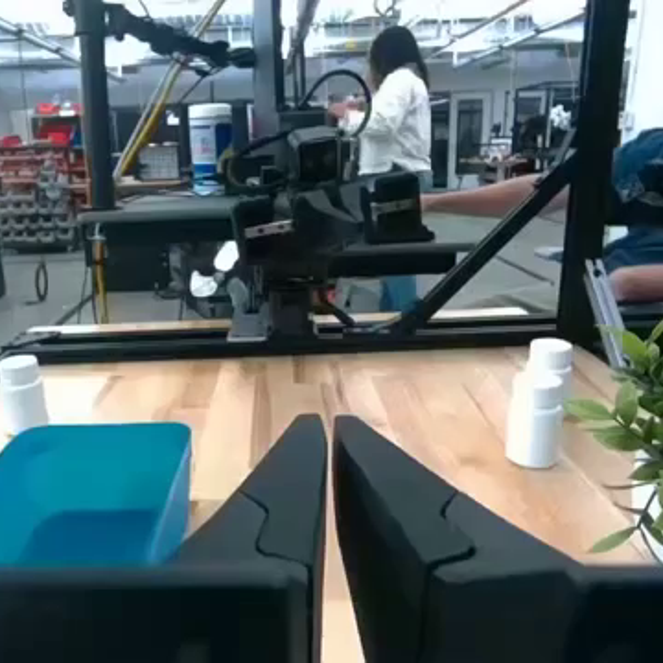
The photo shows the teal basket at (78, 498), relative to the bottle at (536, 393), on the left.
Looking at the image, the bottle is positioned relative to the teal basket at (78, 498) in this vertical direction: up.
